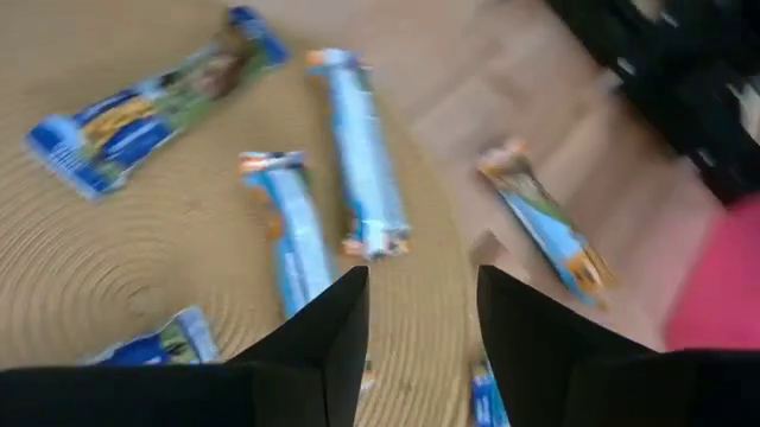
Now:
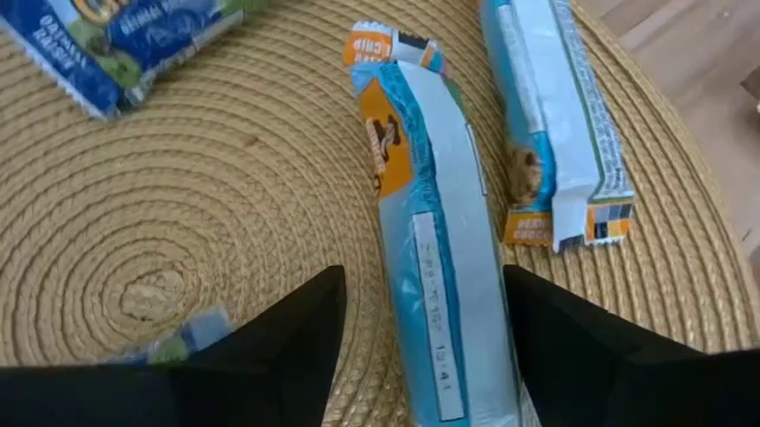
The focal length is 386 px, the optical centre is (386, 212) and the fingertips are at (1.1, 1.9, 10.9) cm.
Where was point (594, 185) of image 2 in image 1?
[384, 224]
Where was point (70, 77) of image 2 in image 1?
[76, 177]
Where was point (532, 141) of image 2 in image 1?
[353, 205]
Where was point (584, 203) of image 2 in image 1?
[380, 233]
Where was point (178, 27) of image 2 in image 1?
[145, 143]
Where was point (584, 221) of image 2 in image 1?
[381, 242]
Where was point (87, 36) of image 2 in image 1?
[89, 155]
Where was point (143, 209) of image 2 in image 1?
[130, 252]
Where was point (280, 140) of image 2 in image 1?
[210, 205]
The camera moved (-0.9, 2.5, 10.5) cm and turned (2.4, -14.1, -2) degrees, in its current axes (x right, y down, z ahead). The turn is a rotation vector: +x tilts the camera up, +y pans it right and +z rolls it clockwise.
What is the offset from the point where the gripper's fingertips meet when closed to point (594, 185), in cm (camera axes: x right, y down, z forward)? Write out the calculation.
Same point in image 1: (384, 224)
Lens distortion: small
With the camera's turn undone = (384, 224) rotated by (-2.4, 14.1, 2) degrees = (480, 243)
Shift in x = 480 - 594 = -114 px
Pixels from centre = 480 - 386 = 94 px
Depth = (focal length × move right - pixels from centre × move ahead) / shift = (386 × (-0.9) - 94 × 10.5) / (-114) = (-347.4 - 987) / (-114) = -1334.4 / (-114) = 11.7 cm
Right of the camera = (x - centre x) × depth / focal length = (594 - 386) × 11.7 / 386 = 6.3 cm
Down from the camera = (y - centre y) × depth / focal length = (185 - 212) × 11.7 / 386 = -0.8 cm
From the fingertips = (right, down, depth) - fingertips = (6.3, -0.8, 11.7) - (1.1, 1.9, 10.9) = (5.2, -2.7, 0.8) cm
Between the fingers? no
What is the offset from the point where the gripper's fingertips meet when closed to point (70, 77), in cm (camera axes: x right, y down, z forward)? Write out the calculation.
Same point in image 1: (76, 177)
Lens distortion: small
With the camera's turn undone = (76, 177) rotated by (-2.4, 14.1, 2) degrees = (210, 189)
Shift in x = 210 - 70 = 140 px
Pixels from centre = 210 - 386 = -176 px
Depth = (focal length × move right - pixels from centre × move ahead) / shift = (386 × (-0.9) - (-176) × 10.5) / 140 = (-347.4 - (-1848)) / 140 = 1500.6 / 140 = 10.7 cm
Right of the camera ≈ -8.9 cm
Down from the camera ≈ -3.8 cm
From the fingertips = (right, down, depth) - fingertips = (-8.9, -3.8, 10.7) - (1.1, 1.9, 10.9) = (-10.0, -5.7, -0.2) cm
Between the fingers? no
